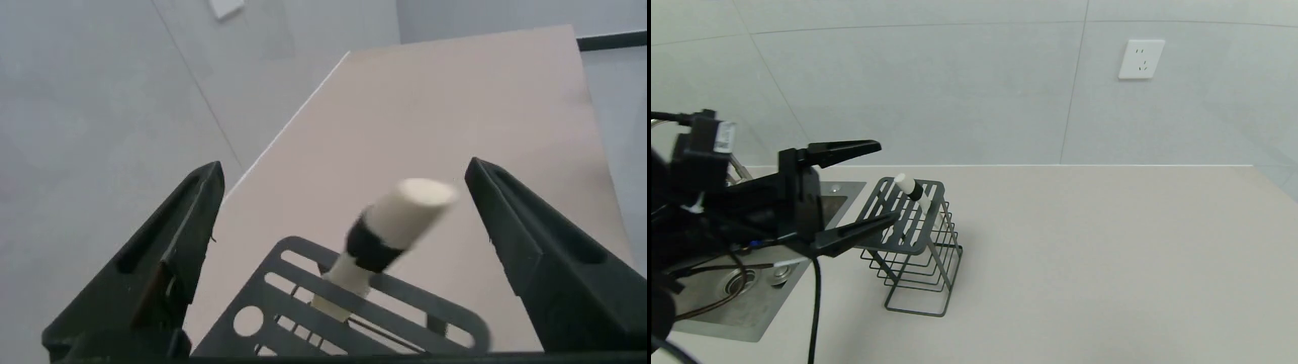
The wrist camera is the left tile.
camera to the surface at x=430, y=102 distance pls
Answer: 69.6 cm
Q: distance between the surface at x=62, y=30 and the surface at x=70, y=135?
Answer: 11.5 cm
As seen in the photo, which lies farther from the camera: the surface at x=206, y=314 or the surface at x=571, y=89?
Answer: The surface at x=571, y=89
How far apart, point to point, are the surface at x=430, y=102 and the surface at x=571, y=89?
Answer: 26.0 cm
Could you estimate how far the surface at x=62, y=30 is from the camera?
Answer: 35.8 cm
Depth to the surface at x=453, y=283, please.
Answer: 37.4 cm
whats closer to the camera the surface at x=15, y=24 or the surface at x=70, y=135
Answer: The surface at x=15, y=24
